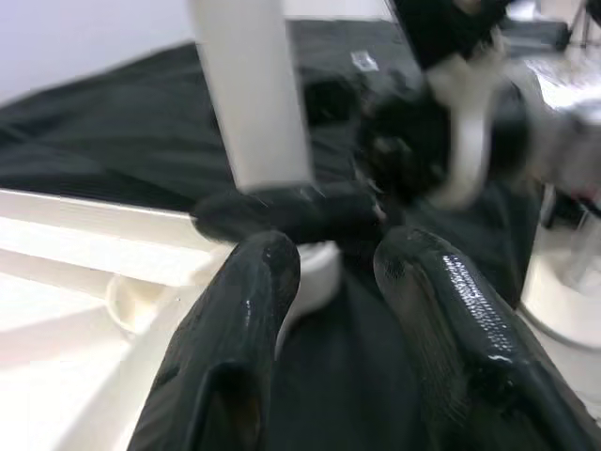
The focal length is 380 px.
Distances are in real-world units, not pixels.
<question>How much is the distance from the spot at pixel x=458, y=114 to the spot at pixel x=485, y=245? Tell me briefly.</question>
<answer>About 11.6 cm, straight-line.</answer>
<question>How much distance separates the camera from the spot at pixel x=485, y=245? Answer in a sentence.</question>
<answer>That's 23.3 cm.</answer>
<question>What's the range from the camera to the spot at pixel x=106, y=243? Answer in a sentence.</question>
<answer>It's 23.6 cm away.</answer>
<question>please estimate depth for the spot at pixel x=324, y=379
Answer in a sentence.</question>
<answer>It's 17.5 cm away.</answer>
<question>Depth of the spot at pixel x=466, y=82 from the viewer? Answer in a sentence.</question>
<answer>I'd say 13.8 cm.</answer>
